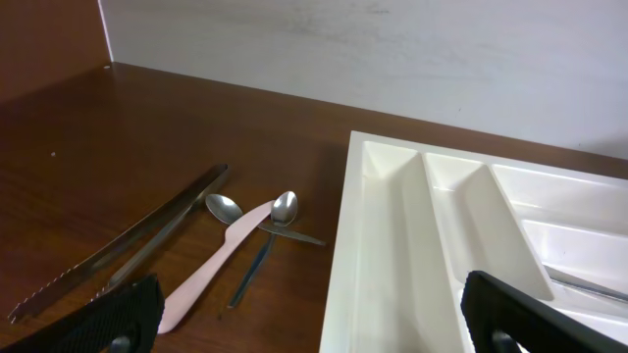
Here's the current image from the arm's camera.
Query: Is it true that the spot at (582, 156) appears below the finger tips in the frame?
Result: No.
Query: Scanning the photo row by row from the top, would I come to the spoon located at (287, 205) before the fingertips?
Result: Yes.
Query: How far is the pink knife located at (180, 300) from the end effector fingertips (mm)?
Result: 198 mm.
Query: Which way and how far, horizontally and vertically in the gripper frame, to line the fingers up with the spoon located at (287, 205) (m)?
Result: 0.029 m left, 0.099 m down.
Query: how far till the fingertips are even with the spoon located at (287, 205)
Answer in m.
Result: 0.213 m.
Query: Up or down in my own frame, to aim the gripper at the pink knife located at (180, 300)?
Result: Down.
